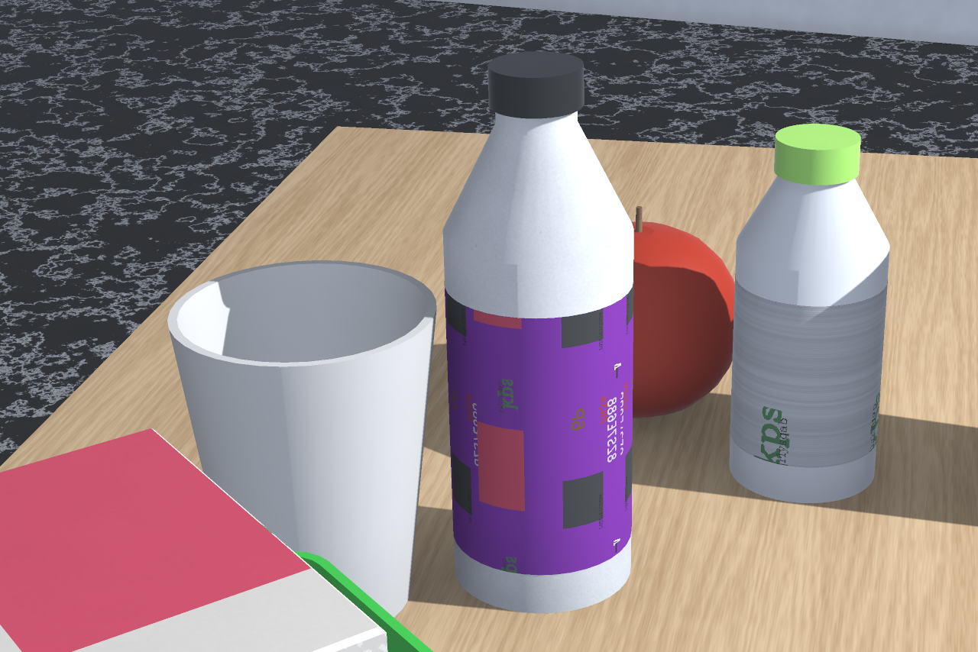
<question>Does the cup at x=318, y=417 appear deeper in the image than the bottle at x=809, y=325?</question>
<answer>nope</answer>
<question>quick q: the spot at x=846, y=382 under 40 centimeters from the cam?</question>
<answer>nope</answer>
<question>how far away is the cup at x=318, y=417 from the spot at x=562, y=69</question>
<answer>around 13.1 centimeters</answer>
<question>Is the spot at x=562, y=69 less than 80 centimeters away from where the picture was taken?</question>
<answer>yep</answer>
<question>Which one is more in the foreground, the spot at x=68, y=315 or the spot at x=318, y=133?</question>
<answer>the spot at x=68, y=315</answer>
<question>I want to know how far the spot at x=61, y=121 is from the camera.</question>
<answer>around 356.9 centimeters</answer>
<question>Tell me how far into the scene the spot at x=591, y=71 sits, measured from the camera.</question>
<answer>around 379.4 centimeters</answer>
